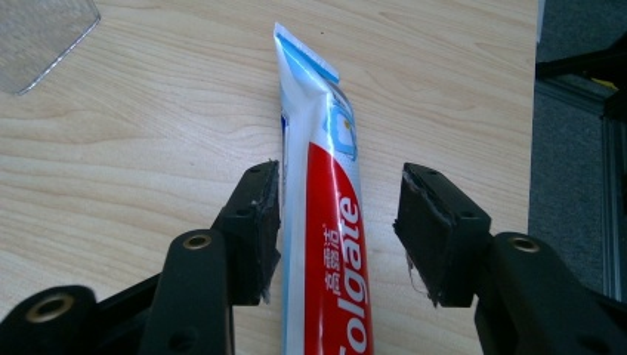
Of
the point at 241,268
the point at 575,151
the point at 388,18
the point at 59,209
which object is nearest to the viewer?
the point at 241,268

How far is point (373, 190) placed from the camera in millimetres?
185

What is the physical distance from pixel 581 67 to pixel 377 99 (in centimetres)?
110.4

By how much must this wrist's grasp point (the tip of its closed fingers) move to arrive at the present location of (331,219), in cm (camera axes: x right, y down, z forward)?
(-0.1, 1.1, 2.2)

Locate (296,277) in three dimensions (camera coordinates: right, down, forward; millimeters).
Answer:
(-7, 42, 134)

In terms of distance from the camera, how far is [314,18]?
0.784ft

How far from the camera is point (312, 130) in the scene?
0.517 feet

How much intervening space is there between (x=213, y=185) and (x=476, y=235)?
5.55 inches

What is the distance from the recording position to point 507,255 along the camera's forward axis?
6.6 cm

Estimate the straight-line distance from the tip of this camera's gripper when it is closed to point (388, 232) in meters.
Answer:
0.074

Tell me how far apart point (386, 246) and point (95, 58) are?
0.717ft

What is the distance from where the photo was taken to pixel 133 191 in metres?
0.174

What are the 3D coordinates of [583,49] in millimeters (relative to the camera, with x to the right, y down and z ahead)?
(980, -463, 1157)

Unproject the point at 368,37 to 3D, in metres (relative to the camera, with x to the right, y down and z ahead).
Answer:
(0.041, -0.102, 0.235)

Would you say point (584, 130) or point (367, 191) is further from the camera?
point (584, 130)

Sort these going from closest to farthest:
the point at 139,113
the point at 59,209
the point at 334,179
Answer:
the point at 334,179
the point at 59,209
the point at 139,113

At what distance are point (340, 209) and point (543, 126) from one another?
3.727 ft

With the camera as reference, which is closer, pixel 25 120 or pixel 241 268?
pixel 241 268

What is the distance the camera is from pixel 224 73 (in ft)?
0.694

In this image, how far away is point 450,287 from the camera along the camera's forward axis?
0.254 feet

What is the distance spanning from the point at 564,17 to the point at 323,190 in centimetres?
157.3

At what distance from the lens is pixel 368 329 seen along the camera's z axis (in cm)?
12.4

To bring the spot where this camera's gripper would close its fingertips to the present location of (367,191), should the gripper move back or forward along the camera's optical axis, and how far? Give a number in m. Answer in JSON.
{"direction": "forward", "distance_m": 0.072}

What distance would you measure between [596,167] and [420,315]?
1.128 m

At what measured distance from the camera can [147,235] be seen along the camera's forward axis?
0.165 m

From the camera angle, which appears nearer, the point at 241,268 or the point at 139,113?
the point at 241,268

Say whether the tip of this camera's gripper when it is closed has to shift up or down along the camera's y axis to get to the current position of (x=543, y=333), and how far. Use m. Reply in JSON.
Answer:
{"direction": "down", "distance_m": 0.017}
